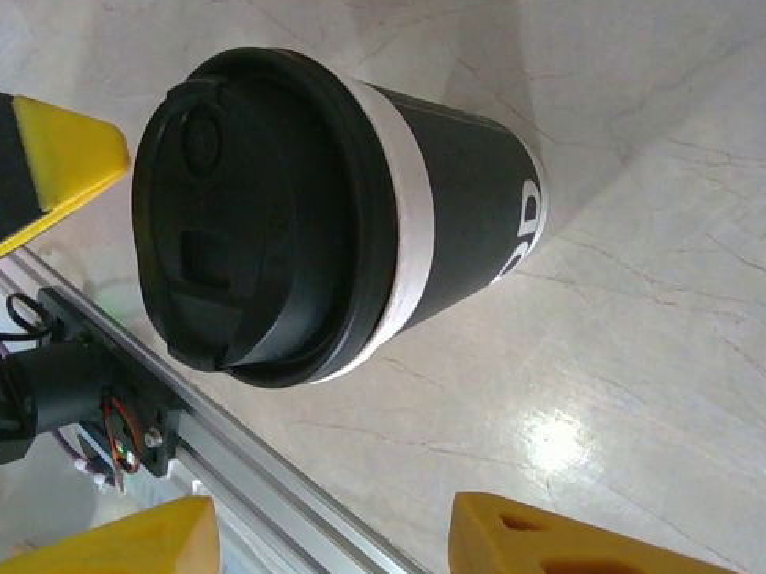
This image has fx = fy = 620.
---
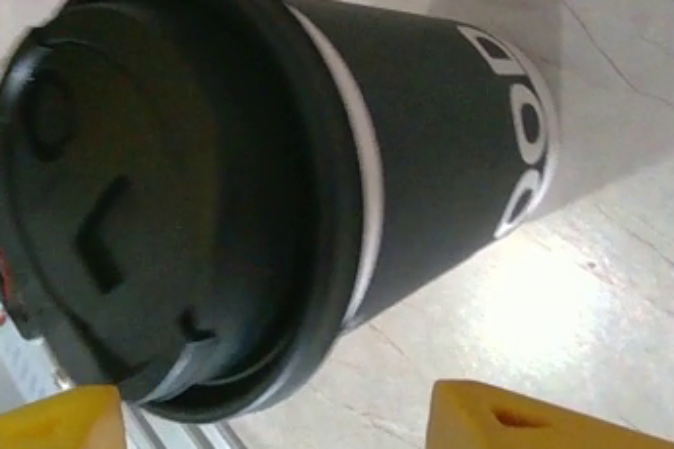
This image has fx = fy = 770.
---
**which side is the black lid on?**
left

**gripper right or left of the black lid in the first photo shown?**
right

